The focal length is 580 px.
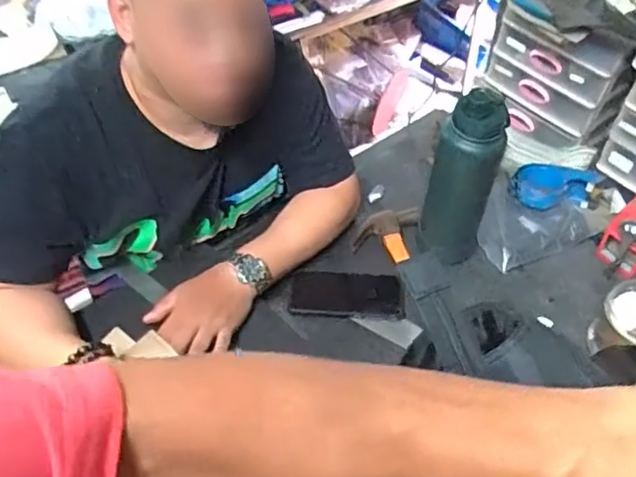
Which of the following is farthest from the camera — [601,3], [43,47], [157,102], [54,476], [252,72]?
[43,47]

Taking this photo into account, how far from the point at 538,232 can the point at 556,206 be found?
0.281 feet

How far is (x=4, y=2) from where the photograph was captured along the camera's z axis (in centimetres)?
209.4

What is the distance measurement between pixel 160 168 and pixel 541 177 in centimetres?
62.7

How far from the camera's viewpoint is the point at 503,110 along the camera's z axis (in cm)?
71.0

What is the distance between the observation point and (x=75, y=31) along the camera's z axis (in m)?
1.87

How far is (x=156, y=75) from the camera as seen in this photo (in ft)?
2.39

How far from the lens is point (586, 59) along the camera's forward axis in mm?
991

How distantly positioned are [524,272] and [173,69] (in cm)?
60.0

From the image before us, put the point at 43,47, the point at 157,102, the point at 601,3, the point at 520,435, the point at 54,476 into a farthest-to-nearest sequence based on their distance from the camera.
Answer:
the point at 43,47
the point at 601,3
the point at 157,102
the point at 520,435
the point at 54,476

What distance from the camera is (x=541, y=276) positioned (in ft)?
2.98

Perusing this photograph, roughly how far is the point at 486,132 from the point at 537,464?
55.2 cm

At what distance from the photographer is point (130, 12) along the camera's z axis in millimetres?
699

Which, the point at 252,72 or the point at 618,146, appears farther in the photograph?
the point at 618,146

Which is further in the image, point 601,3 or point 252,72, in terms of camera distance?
point 601,3

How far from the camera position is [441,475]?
0.815 feet

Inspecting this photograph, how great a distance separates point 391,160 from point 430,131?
0.306 ft

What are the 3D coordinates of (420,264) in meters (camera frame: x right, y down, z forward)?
(0.168, 0.042, 0.924)

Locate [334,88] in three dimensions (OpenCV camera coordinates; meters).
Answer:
(0.086, -0.726, 2.801)

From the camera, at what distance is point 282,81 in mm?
787

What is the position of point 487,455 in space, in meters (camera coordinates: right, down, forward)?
(0.074, 0.094, 0.245)

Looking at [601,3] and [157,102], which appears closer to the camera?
[157,102]

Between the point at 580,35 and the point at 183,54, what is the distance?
0.64 m
